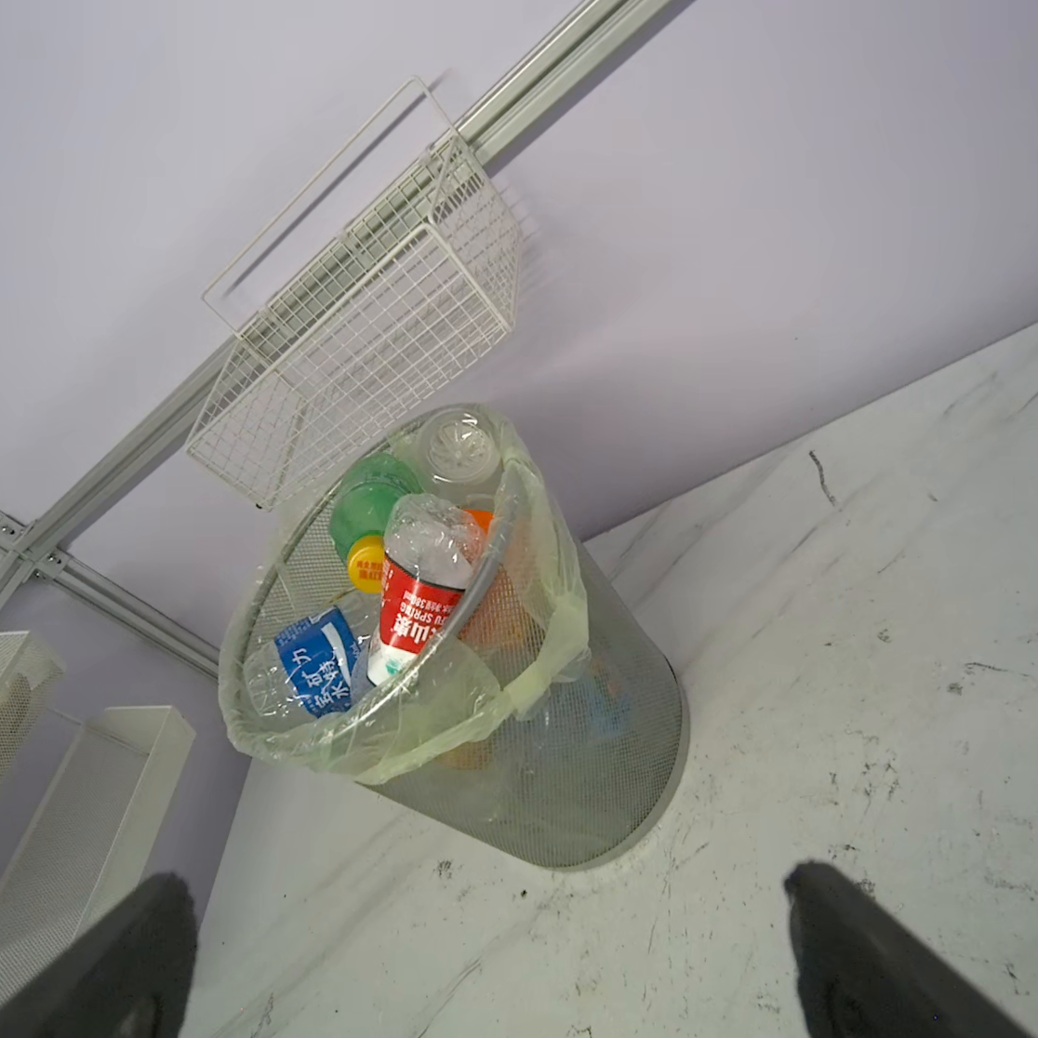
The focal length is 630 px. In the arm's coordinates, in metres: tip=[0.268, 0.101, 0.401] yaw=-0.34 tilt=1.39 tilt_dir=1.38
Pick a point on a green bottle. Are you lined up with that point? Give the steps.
Green bottle: pixel (363, 502)
Going straight down, the gripper lands: below the image
Offset right in the image ≈ -0.194 m
Offset up in the image ≈ 0.353 m
Image right, in the arm's axes = (cos(yaw), sin(yaw)) = (cos(-0.34), sin(-0.34)) = (0.943, -0.333)
Image up, in the arm's axes = (-sin(yaw), cos(yaw)) = (0.333, 0.943)
Move = offset right × image right + offset up × image up = -0.194 × (0.943, -0.333) + 0.353 × (0.333, 0.943) = (-0.065, 0.397) m
New position = tip + move = (0.268, 0.101) + (-0.065, 0.397) = (0.203, 0.498) m
Length of the move = √((-0.065)² + 0.397²) = 0.402 m
Lined up (within 0.02 m)? 0.402 ≥ 0.02, so no
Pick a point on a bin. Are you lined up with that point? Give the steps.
Bin: pixel (605, 775)
Going straight down, the gripper lands: below the image
Offset right in the image ≈ -0.123 m
Offset up in the image ≈ 0.194 m
Image right, in the arm's axes = (cos(yaw), sin(yaw)) = (cos(-0.34), sin(-0.34)) = (0.943, -0.333)
Image up, in the arm's axes = (-sin(yaw), cos(yaw)) = (0.333, 0.943)
Move = offset right × image right + offset up × image up = -0.123 × (0.943, -0.333) + 0.194 × (0.333, 0.943) = (-0.051, 0.224) m
New position = tip + move = (0.268, 0.101) + (-0.051, 0.224) = (0.217, 0.325) m
Length of the move = √((-0.051)² + 0.224²) = 0.230 m
Lined up (within 0.02 m)? 0.230 ≥ 0.02, so no
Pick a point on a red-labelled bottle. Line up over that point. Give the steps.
Red-labelled bottle: pixel (416, 599)
Going straight down, the gripper lands: below the image
Offset right in the image ≈ -0.103 m
Offset up in the image ≈ 0.182 m
Image right, in the arm's axes = (cos(yaw), sin(yaw)) = (cos(-0.34), sin(-0.34)) = (0.943, -0.333)
Image up, in the arm's axes = (-sin(yaw), cos(yaw)) = (0.333, 0.943)
Move = offset right × image right + offset up × image up = -0.103 × (0.943, -0.333) + 0.182 × (0.333, 0.943) = (-0.037, 0.206) m
New position = tip + move = (0.268, 0.101) + (-0.037, 0.206) = (0.231, 0.307) m
Length of the move = √((-0.037)² + 0.206²) = 0.209 m
Already lined up (within 0.02 m)? 0.209 ≥ 0.02, so no
